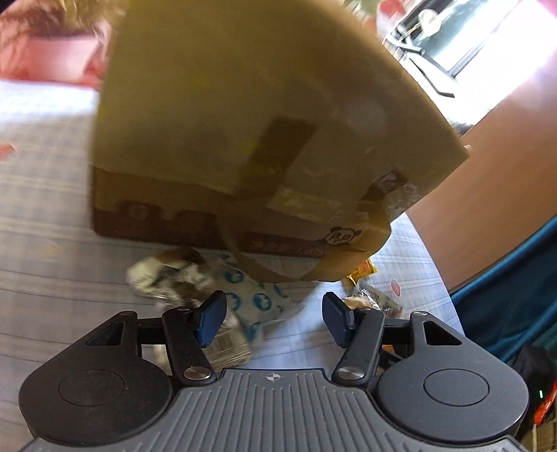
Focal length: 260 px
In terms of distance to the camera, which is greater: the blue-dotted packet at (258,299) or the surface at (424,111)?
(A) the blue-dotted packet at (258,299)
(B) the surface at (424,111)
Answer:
A
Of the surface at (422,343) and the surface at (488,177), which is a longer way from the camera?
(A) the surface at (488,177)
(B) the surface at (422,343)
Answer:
A
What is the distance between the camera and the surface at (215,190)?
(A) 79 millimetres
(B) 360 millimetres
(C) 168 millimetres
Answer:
C
